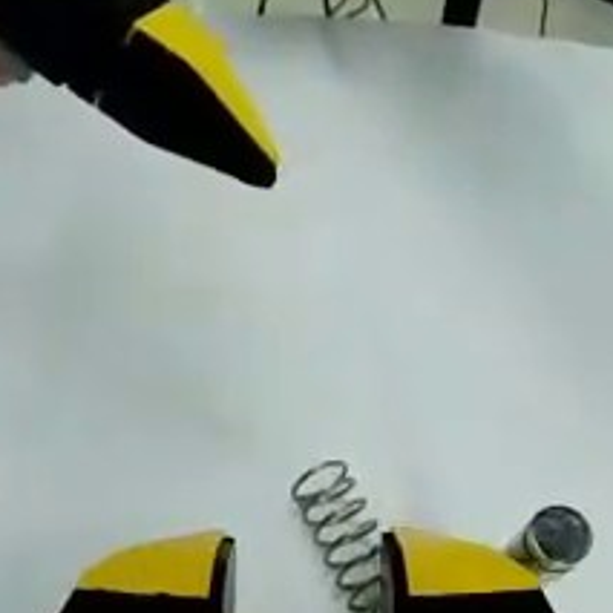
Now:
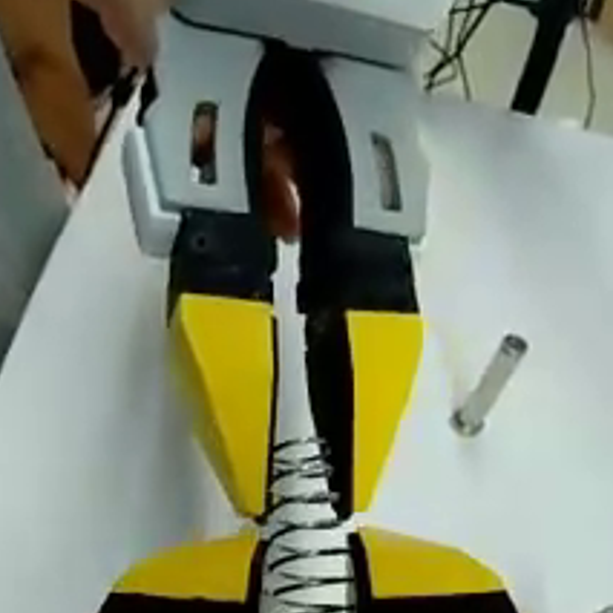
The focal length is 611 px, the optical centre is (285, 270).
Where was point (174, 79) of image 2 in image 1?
moved
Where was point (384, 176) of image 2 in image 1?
moved
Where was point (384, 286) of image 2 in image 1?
moved
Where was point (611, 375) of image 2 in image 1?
out of view
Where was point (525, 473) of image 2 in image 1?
out of view
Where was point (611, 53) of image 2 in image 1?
out of view
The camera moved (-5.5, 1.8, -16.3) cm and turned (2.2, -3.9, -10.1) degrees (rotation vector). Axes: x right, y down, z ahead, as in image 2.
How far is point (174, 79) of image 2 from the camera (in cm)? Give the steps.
In image 1: it moved, so can't triangulate
Estimated depth: about 15.4 cm
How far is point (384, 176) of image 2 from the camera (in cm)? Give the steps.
In image 1: it moved, so can't triangulate
Estimated depth: about 16.6 cm
